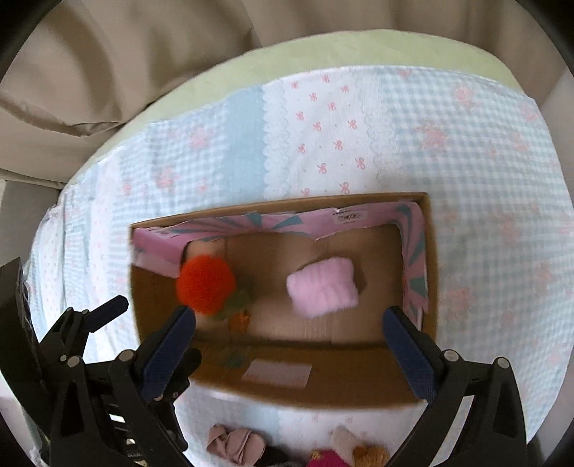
1. Pick the farther one: point (114,348) or point (219,219).
1: point (219,219) 2: point (114,348)
2
2. Pick the farther one: point (131,153) or point (423,301).
1: point (423,301) 2: point (131,153)
2
3. Pick the farther one: point (391,364) or point (302,117).
1: point (391,364) 2: point (302,117)
2
4. please estimate depth for point (262,70)
1: 11.5 inches 2: 27.3 inches 3: 17.7 inches
1
5. Find the real distance, not the image one, between point (114,348) and point (131,153).
1: 18.3 inches 2: 33.5 inches
1
6. How much distance lies between point (302,117) and point (219,219), point to point?
1: 33.6 inches 2: 15.5 inches 3: 7.2 inches
3
